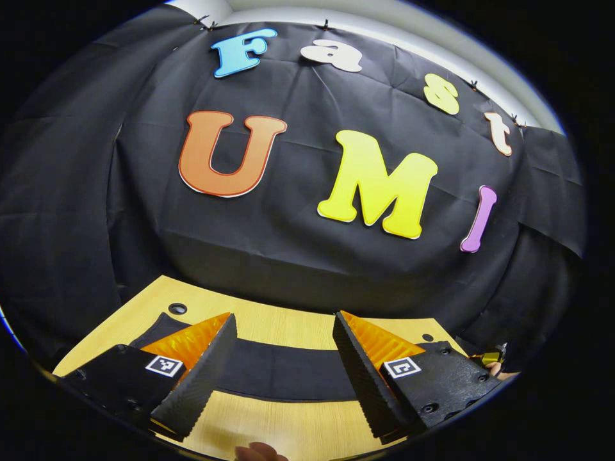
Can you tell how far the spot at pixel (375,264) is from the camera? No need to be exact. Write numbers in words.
fifty-nine centimetres
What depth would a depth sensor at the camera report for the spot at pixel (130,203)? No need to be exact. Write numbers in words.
fifty centimetres
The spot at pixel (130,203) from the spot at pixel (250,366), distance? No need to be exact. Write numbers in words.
sixty-eight centimetres
